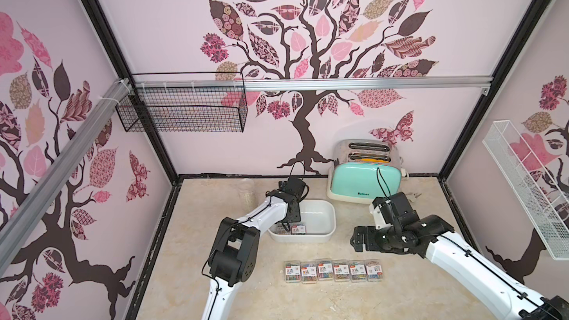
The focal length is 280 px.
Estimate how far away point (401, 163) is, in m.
1.17
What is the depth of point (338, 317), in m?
0.85
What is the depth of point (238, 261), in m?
0.63
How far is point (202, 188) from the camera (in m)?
1.21
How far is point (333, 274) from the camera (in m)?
0.93
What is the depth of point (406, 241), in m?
0.59
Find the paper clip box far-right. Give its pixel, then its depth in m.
(324, 267), 0.935 m
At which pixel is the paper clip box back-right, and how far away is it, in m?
(342, 268), 0.932 m
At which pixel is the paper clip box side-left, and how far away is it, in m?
(309, 269), 0.930 m
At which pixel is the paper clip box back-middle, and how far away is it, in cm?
(358, 268), 93.2 cm
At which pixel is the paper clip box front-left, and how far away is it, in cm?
(292, 269), 93.0 cm
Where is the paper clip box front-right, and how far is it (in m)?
(374, 273), 0.928 m
